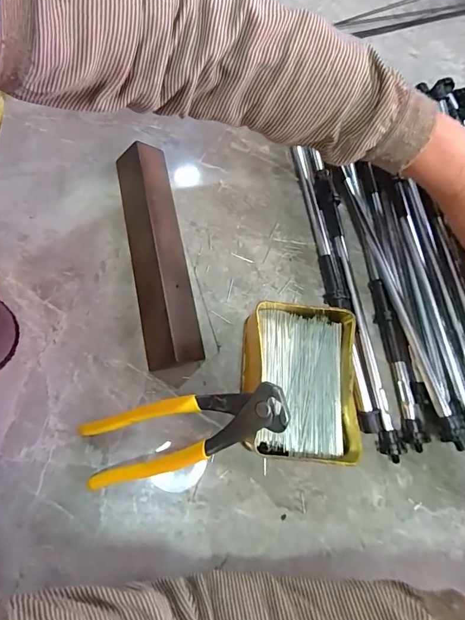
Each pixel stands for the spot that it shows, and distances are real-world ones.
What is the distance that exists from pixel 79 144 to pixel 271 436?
337 mm

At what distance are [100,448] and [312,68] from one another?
1.060ft

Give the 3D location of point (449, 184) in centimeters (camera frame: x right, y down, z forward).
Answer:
(15.5, -9.2, 28.1)

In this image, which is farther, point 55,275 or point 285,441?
point 55,275

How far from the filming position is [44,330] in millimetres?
333

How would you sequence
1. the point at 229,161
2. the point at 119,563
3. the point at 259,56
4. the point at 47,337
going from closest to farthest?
1. the point at 259,56
2. the point at 119,563
3. the point at 47,337
4. the point at 229,161

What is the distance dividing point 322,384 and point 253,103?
0.22 m

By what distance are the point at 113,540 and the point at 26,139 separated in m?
0.38

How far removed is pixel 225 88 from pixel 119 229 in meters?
0.17

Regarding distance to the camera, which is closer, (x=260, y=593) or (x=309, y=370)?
(x=260, y=593)

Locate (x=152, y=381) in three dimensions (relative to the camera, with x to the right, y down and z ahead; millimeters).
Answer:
(-70, 60, 333)

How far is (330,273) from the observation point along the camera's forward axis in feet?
1.17

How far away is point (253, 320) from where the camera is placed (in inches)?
13.46

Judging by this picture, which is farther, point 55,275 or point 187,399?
point 55,275

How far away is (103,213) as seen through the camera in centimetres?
36.4

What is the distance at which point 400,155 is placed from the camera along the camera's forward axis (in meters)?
0.28

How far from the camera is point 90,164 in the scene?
1.229 ft

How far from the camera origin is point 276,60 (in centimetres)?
23.8

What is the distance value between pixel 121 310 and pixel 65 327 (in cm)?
5.2

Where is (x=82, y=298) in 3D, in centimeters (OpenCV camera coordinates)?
(-13.9, -1.2, 34.3)

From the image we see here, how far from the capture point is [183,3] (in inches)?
8.33

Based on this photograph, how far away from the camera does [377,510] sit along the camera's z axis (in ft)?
1.07

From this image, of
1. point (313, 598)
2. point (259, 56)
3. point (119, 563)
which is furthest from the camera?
point (119, 563)
